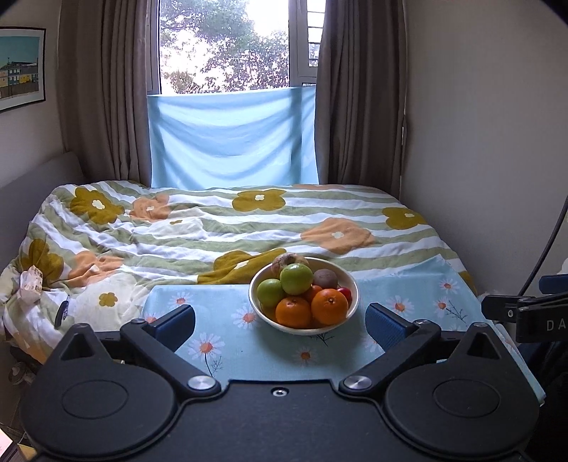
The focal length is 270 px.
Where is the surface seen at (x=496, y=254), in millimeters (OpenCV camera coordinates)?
(860, 34, 790)

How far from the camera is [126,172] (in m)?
1.47

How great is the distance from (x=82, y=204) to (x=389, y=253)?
139.7 cm

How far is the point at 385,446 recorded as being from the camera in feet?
0.13

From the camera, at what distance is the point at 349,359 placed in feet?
1.24

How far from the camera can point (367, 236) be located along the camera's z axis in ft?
3.34

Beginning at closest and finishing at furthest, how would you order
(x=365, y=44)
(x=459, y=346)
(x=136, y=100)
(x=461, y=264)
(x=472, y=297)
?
(x=459, y=346)
(x=472, y=297)
(x=461, y=264)
(x=365, y=44)
(x=136, y=100)

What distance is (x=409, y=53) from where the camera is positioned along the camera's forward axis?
1115 millimetres

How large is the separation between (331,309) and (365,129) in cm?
139.7

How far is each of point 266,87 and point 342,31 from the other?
24.10 inches

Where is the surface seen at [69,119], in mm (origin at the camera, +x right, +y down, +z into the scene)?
(-1372, -826, 1160)

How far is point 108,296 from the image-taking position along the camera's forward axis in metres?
0.72

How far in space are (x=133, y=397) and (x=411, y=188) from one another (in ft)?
5.44

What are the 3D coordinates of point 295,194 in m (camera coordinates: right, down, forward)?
(0.082, -0.267, 1.340)

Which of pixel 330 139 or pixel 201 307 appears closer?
pixel 201 307

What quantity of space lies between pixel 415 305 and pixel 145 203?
135.0 centimetres

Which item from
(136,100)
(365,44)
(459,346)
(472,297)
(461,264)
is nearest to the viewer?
(459,346)

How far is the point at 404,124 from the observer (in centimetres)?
134.3

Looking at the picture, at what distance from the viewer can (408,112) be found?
51.54 inches

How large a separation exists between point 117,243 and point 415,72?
179.1cm

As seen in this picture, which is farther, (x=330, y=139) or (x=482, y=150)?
(x=330, y=139)

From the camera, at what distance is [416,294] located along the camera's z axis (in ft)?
1.61
